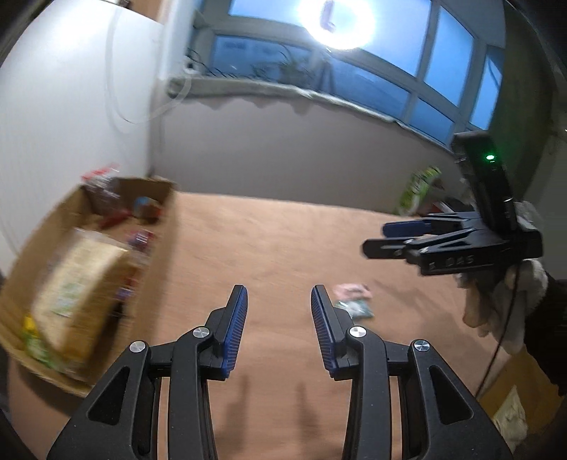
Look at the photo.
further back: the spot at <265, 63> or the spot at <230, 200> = spot at <265, 63>
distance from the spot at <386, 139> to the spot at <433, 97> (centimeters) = 134.0
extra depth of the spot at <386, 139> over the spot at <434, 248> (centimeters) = 61.5
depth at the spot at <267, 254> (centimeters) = 27.9
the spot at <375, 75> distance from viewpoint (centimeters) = 117.7
